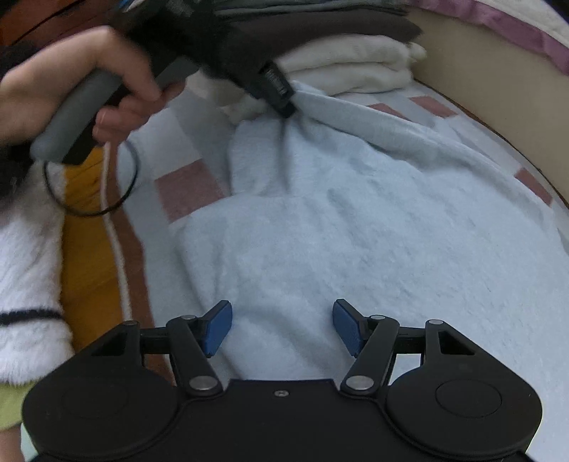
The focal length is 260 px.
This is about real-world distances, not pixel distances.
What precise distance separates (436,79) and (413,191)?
0.355 m

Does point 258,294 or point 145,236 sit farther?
point 145,236

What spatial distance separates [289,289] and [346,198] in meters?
0.094

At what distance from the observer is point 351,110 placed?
0.768 feet

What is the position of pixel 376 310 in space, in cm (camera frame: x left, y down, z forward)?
(-6.3, 4.2, 16.2)

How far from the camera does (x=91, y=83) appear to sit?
0.101 metres

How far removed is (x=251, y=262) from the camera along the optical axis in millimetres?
182

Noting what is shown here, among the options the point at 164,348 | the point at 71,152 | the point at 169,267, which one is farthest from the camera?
the point at 169,267

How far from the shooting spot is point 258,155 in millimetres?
254

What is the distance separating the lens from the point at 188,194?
23.1 cm

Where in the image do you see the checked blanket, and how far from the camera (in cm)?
[188, 188], 23.6 cm

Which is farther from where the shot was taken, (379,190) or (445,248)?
(379,190)

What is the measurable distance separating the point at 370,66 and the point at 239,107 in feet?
0.628

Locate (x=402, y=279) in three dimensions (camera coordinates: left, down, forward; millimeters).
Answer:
(-87, 23, 173)

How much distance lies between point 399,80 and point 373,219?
0.286 meters

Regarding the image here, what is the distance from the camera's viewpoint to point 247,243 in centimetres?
19.1

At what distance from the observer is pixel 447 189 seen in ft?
0.718

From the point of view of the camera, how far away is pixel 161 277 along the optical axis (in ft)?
0.601
